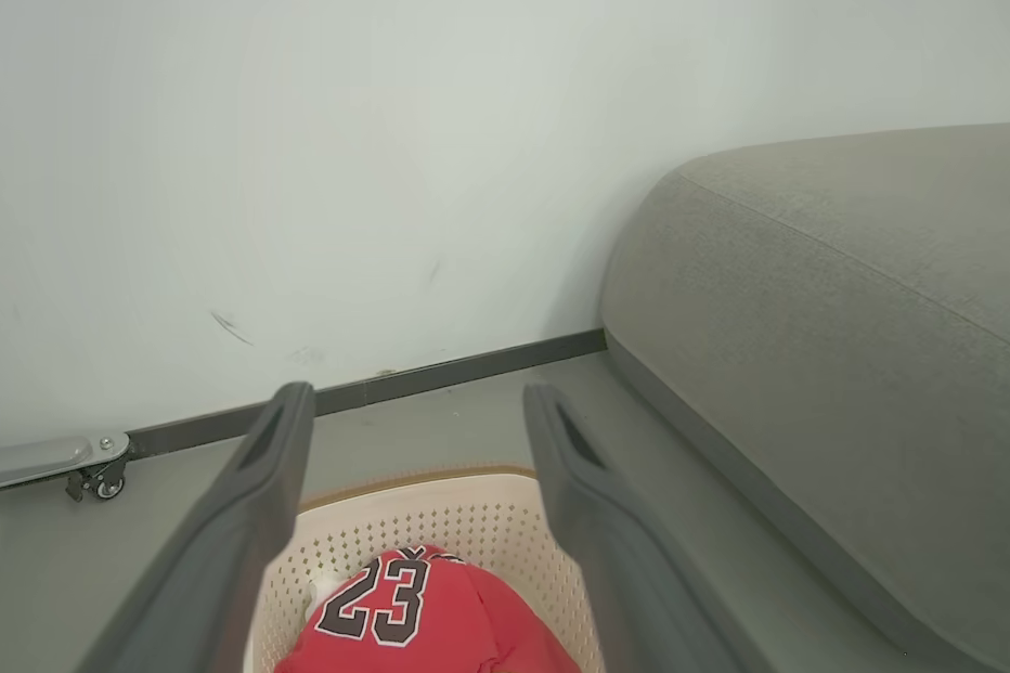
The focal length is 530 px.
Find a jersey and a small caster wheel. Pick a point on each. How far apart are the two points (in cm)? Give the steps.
Jersey: at (423, 637), depth ~ 40.4 cm
Small caster wheel: at (105, 491), depth ~ 61.2 cm
Difference across the image ~ 37.8 cm
Depth difference = 61.2 - 40.4 = 20.8 cm
Distance = sqrt(difference across the image**2 + depth difference**2) = sqrt(37.8**2 + 20.8**2) = 43.1 cm
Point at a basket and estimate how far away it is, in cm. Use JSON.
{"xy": [470, 513], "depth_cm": 49.4}
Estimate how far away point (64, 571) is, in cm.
54.2
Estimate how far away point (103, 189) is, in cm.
49.9
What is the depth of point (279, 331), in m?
0.651
